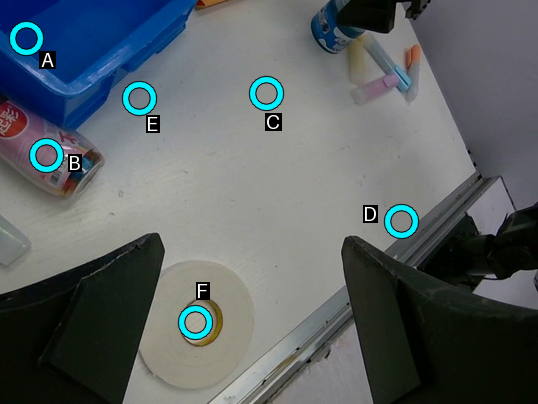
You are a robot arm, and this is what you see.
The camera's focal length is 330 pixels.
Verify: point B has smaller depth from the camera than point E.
Yes
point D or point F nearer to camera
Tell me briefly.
That would be point F.
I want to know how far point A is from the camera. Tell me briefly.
27.3 centimetres from the camera.
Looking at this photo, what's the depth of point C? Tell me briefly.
40.8 centimetres.
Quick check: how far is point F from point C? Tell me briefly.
It's about 27.4 centimetres.
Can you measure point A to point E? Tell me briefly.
I'd say 9.7 centimetres.
